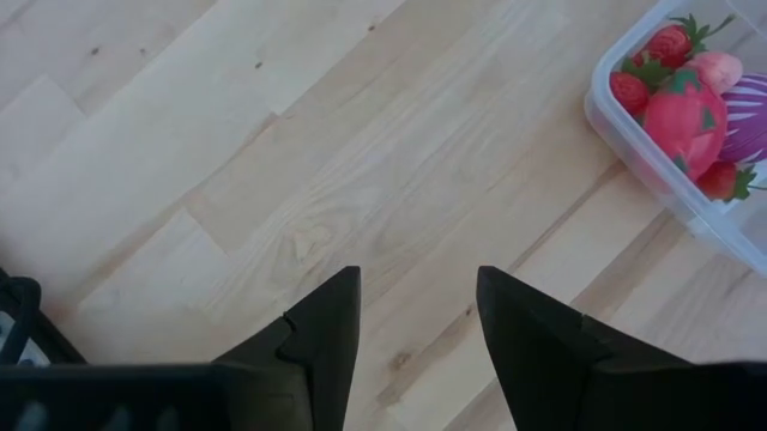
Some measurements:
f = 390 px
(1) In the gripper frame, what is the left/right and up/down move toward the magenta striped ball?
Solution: right by 8.2 inches, up by 0.6 inches
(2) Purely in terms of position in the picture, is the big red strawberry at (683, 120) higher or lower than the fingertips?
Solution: higher
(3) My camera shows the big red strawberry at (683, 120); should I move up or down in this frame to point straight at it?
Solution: up
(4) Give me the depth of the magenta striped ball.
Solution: about 9.2 inches
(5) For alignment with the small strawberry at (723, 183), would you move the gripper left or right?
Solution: right
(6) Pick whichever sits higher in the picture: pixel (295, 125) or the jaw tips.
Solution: pixel (295, 125)
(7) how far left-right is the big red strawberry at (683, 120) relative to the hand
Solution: right by 6.3 inches
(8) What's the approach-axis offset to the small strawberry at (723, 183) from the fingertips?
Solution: about 5.7 inches
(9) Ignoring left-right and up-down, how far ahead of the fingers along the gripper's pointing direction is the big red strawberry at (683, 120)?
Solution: about 5.2 inches
